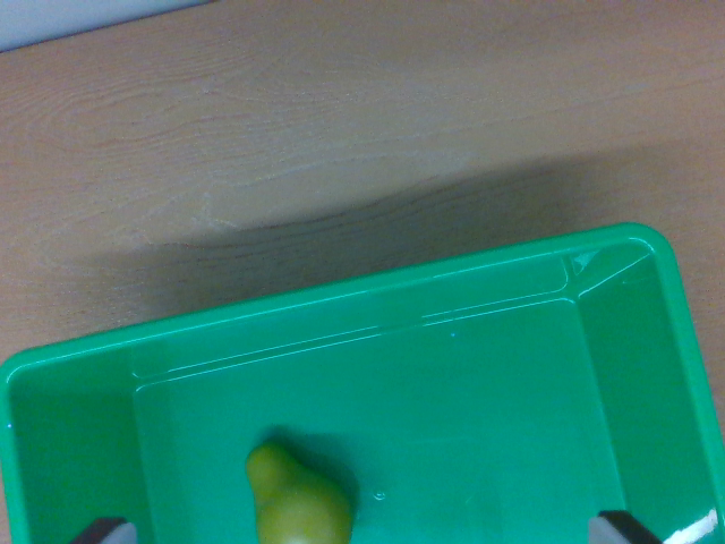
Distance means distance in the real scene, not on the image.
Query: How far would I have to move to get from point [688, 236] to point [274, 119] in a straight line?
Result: 325 millimeters.
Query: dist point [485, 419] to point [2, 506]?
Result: 380 millimeters.
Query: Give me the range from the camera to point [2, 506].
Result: 544 millimeters.
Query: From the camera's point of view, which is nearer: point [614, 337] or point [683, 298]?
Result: Point [683, 298].
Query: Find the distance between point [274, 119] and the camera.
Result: 549 millimeters.
